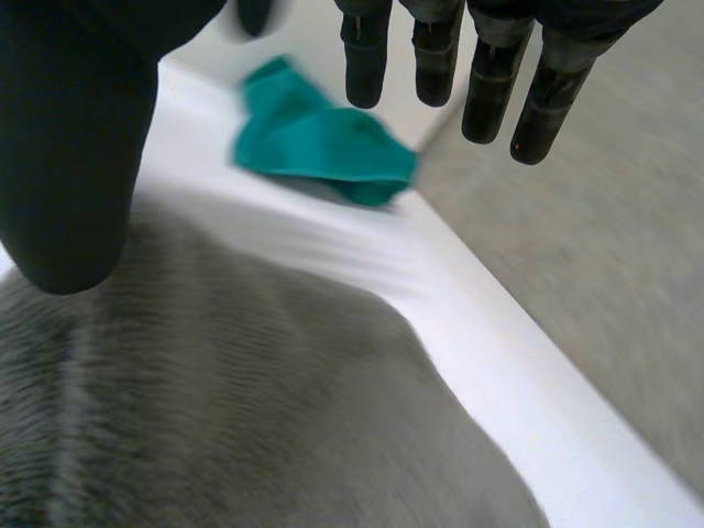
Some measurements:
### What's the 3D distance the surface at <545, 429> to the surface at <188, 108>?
Approximately 47.2 centimetres.

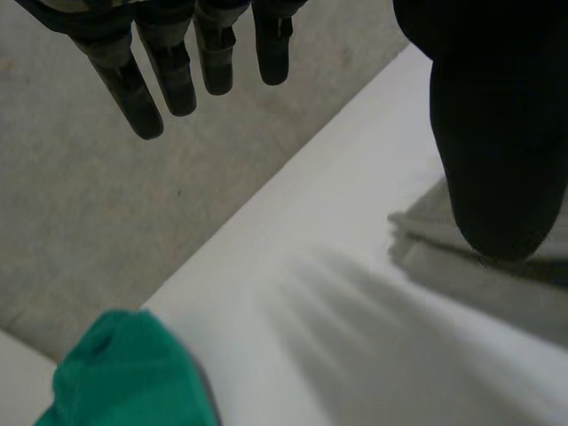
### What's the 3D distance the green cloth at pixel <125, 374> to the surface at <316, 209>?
Approximately 26.7 centimetres.

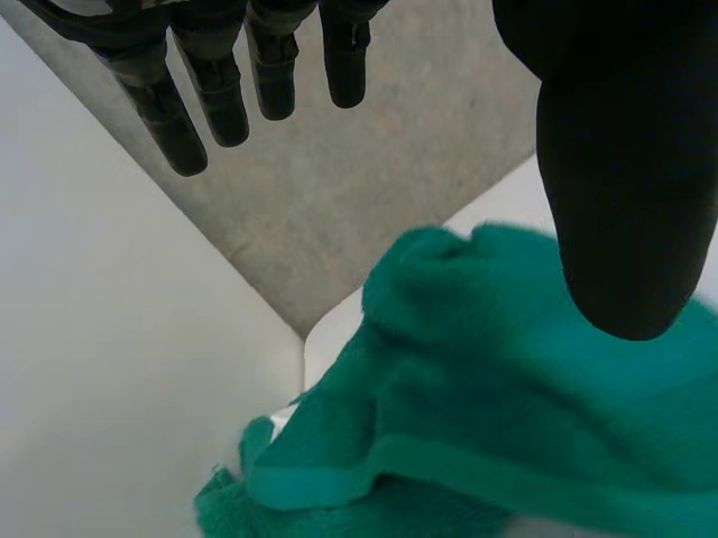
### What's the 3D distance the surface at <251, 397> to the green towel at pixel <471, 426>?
Approximately 22.9 centimetres.

